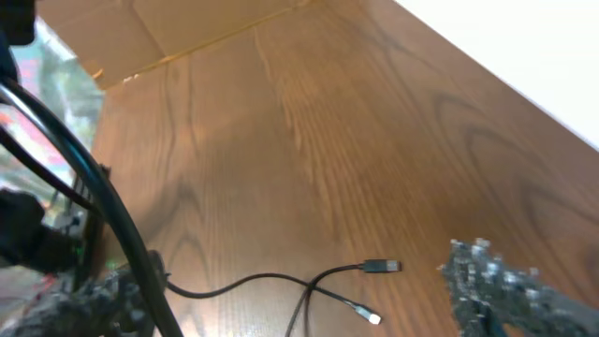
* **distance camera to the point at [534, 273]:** 323 millimeters.
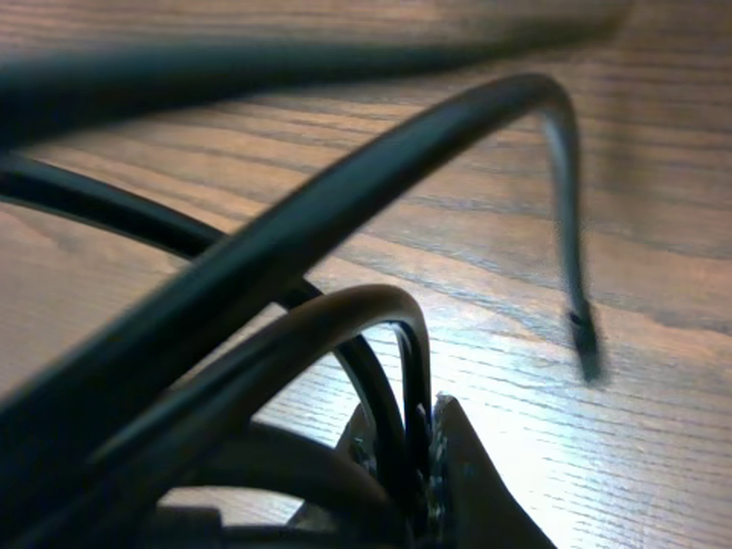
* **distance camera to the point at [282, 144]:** 225 millimeters.
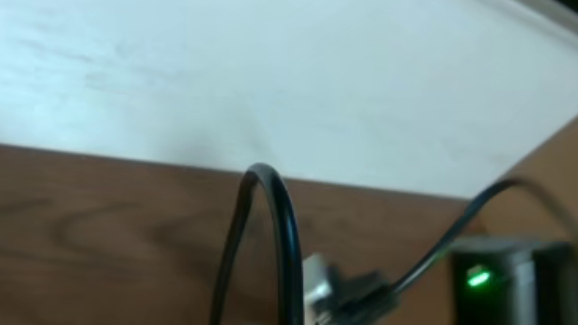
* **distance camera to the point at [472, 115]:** 785 millimeters.
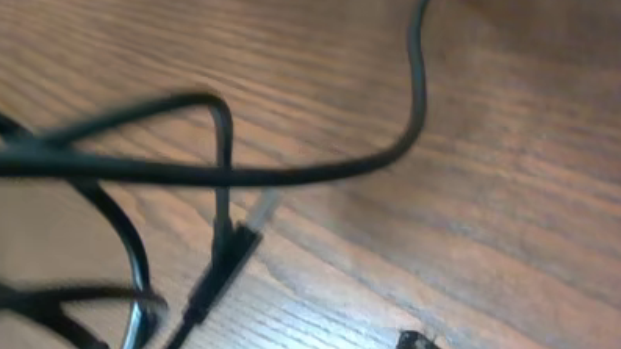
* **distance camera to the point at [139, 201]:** 285 millimeters.
